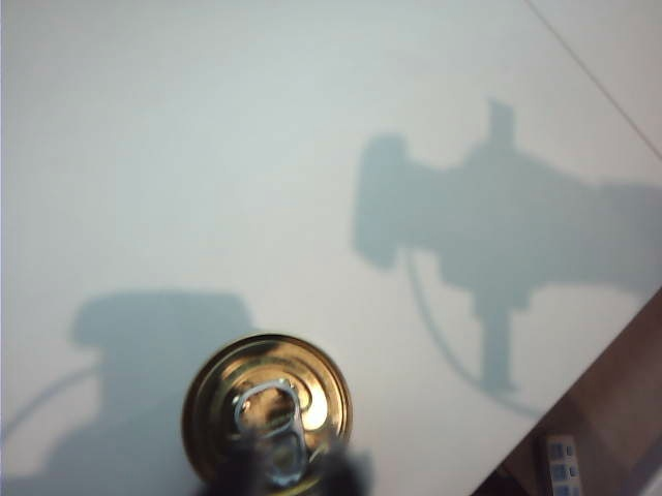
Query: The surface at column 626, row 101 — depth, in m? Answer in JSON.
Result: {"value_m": 0.368}
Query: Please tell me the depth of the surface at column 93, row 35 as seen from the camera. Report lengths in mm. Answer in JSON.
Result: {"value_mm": 283}
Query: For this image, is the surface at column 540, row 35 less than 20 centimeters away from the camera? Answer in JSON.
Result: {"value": false}
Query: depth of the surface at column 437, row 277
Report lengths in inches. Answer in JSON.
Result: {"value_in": 11.5}
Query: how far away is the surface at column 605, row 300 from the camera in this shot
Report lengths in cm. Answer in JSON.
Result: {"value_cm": 31.6}
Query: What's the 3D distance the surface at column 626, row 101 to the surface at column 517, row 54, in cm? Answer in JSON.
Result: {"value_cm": 9.6}
